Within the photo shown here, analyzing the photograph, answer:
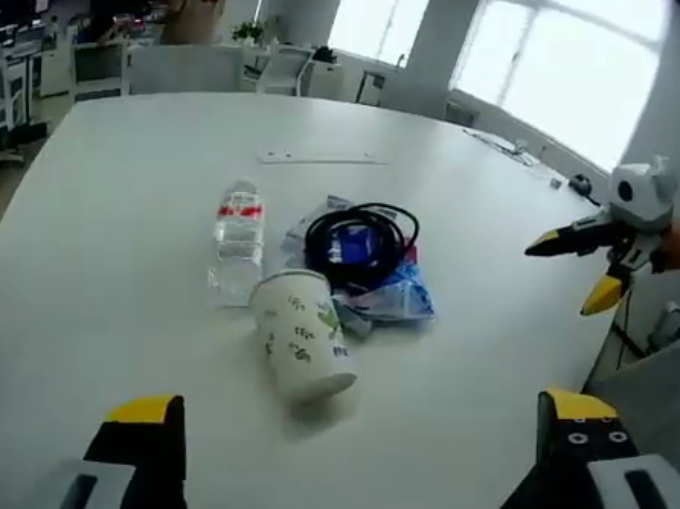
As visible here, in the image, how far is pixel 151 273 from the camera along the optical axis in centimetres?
28.0

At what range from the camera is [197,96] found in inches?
33.52

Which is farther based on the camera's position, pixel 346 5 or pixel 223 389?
pixel 346 5

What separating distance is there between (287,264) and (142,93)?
100.0 cm

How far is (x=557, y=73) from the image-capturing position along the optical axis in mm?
1846

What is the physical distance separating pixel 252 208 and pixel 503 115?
2.76 meters

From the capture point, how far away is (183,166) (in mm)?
464

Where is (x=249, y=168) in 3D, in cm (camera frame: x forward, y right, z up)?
(51.2, -15.4, 14.4)

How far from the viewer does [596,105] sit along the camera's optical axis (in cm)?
165.5

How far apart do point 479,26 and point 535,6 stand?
2.089ft

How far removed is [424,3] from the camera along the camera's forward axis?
2.69 meters

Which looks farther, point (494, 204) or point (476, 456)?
point (494, 204)

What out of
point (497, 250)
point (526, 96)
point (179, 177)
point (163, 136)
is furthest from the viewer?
point (526, 96)

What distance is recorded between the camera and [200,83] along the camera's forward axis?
0.97m

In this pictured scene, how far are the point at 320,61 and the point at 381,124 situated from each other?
2760 millimetres

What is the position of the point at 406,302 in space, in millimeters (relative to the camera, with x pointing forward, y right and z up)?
(296, 62, -45)

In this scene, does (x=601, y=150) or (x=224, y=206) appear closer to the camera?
(x=224, y=206)

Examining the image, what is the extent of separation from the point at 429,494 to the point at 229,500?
0.14 meters

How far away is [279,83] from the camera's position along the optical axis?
242.5 cm

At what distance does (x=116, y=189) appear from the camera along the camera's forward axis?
14.66 inches

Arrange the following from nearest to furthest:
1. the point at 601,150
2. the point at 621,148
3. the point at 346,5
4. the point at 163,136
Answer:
the point at 163,136
the point at 621,148
the point at 601,150
the point at 346,5

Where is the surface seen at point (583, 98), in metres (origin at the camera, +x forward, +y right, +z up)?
(1.729, 1.856, 1.231)

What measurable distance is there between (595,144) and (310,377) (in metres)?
2.67
